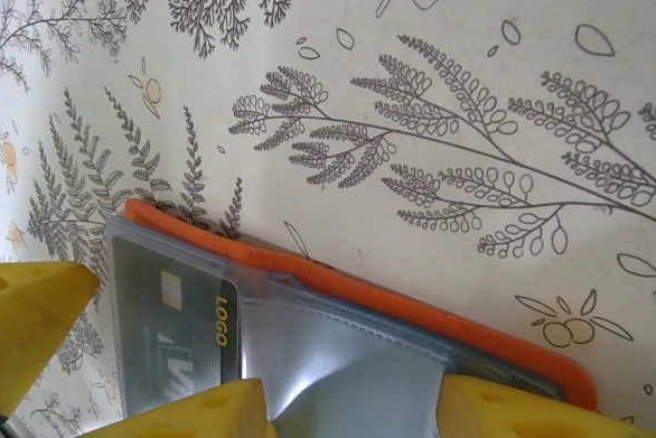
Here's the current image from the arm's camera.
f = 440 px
**By how much, and which way, is the black credit card off to the side of the gripper? Report lengths in cm. No need to be exact. Reply in plain English.**
Roughly 5 cm left.

**if the hand moves 10 cm straight ahead, does it still fall short of the black credit card
True or false?**
false

